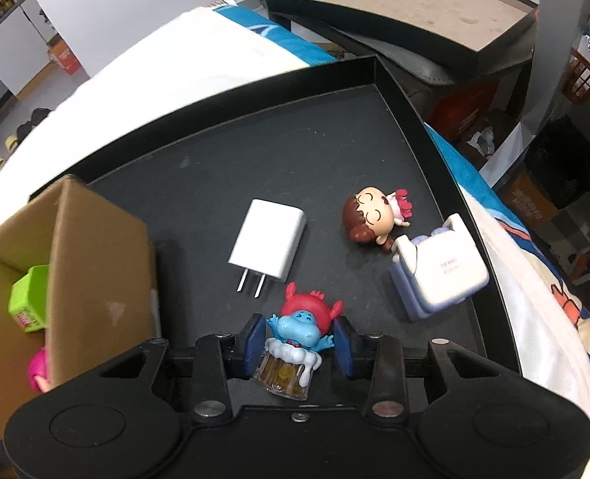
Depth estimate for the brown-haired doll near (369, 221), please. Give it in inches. 7 inches
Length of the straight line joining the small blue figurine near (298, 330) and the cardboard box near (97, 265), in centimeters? 11 centimeters
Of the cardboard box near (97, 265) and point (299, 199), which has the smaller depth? the cardboard box near (97, 265)
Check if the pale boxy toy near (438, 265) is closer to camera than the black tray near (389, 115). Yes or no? yes
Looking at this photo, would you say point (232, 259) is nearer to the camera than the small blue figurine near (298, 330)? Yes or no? no
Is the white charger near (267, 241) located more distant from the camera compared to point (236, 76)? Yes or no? no
